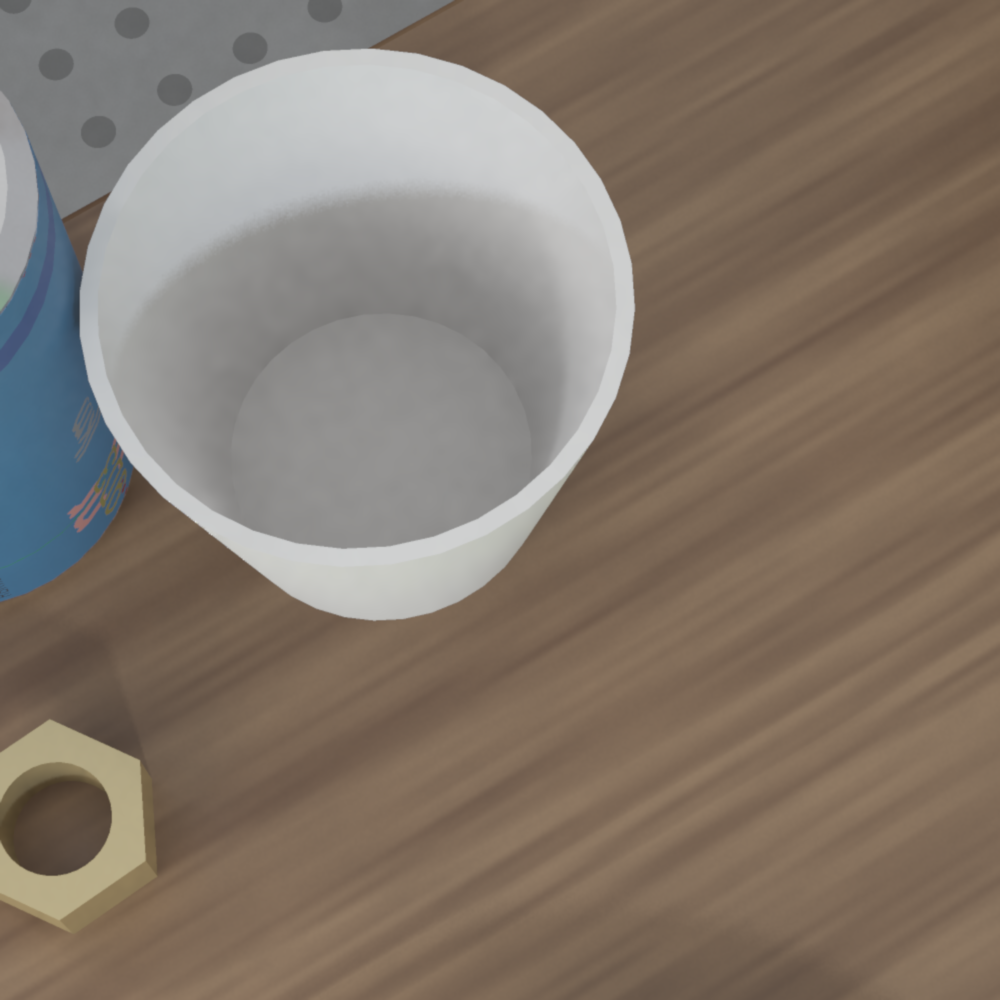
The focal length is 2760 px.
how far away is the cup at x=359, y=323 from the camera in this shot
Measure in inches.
roughly 21.3 inches
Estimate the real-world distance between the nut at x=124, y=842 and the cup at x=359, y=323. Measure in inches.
roughly 4.5 inches
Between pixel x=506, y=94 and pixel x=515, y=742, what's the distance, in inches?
roughly 5.0 inches
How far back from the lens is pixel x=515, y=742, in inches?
roughly 20.5 inches
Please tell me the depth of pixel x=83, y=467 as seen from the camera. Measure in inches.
roughly 19.6 inches
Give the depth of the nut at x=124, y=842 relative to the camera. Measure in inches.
roughly 19.6 inches
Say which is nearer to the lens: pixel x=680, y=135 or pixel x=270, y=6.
pixel x=680, y=135
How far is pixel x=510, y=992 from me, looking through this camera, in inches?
roughly 20.0 inches
